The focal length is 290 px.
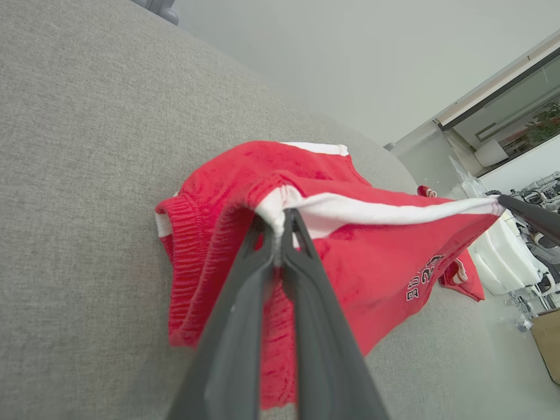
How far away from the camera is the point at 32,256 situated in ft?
0.421

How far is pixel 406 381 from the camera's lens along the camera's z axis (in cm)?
28.6

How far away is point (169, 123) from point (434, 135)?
4.414m

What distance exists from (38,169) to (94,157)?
0.031 meters

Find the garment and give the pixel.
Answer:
(222, 233)

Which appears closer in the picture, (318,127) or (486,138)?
(318,127)

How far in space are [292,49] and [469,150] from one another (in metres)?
4.936

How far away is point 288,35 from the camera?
676mm

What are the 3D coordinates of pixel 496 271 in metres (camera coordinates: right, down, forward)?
(1.329, 0.378, 1.778)

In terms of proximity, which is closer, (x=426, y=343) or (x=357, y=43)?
(x=426, y=343)

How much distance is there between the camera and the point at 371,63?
0.808m

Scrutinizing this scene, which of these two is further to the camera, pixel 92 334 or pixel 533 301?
pixel 533 301

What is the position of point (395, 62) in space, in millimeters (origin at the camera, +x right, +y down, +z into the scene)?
(336, -431, 825)

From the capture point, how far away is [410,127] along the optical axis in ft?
3.669

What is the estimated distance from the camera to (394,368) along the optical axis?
11.00 inches

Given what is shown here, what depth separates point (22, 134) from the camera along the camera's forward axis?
0.146 m

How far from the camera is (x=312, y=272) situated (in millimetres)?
76

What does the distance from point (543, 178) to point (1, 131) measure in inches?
174.43
